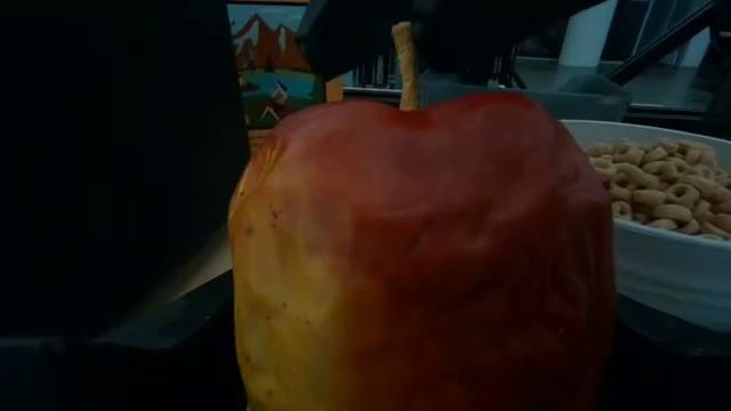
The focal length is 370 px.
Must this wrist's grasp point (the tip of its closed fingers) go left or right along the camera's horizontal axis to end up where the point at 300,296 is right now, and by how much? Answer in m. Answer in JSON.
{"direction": "left", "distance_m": 0.021}

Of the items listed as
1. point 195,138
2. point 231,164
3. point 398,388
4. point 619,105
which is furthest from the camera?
point 619,105

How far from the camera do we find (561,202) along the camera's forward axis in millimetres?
61

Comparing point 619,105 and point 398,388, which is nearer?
point 398,388

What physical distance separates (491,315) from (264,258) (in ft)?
0.123

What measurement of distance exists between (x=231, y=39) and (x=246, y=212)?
0.697 ft

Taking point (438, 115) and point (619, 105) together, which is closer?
point (438, 115)

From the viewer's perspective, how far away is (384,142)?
6.3 centimetres

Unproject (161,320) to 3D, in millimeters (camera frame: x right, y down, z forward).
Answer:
(-37, 20, 65)

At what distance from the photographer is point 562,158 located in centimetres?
6.5

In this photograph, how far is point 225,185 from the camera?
0.243 meters

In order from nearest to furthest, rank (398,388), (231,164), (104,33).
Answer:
(398,388)
(104,33)
(231,164)

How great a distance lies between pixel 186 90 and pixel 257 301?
0.175 meters

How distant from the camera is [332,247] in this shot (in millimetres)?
56

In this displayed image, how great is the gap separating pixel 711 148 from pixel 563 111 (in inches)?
6.54

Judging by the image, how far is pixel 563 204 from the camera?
61 millimetres

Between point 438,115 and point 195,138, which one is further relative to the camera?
point 195,138

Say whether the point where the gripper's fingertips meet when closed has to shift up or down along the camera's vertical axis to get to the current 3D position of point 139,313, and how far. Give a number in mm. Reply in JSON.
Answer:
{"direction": "down", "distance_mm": 32}

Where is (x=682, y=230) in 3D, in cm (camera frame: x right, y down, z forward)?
(12.1, 0.8, 14.0)

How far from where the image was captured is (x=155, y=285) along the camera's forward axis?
0.188 m

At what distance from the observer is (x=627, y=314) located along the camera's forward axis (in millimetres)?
69

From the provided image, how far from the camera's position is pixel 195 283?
0.686 ft

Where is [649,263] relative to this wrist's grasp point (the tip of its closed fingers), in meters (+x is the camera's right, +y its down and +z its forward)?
(0.083, -0.001, 0.012)

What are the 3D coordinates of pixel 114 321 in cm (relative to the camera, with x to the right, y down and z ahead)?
(-11.3, 5.1, 16.4)

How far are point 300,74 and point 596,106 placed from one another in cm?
28.2

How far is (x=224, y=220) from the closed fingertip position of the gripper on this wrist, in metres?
0.173
